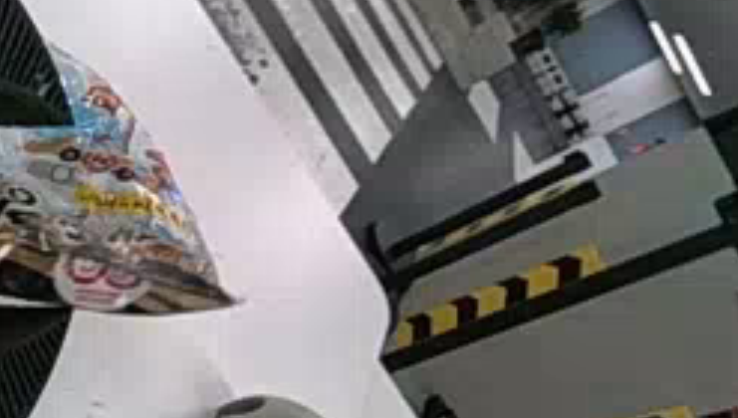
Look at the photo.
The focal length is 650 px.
- Give an estimate of the distance between the spot at pixel (569, 55) and the spot at pixel (294, 100). I need it in metres. Tell me briefly.
- Roughly 13.06m.
- Which one is closer up, the spot at pixel (727, 58) or the spot at pixel (569, 55)? Answer in a sentence.
- That would be the spot at pixel (727, 58).
- Distance of the spot at pixel (637, 82) from the lens (metres)? Tell me briefly.
- Maybe 14.52m.
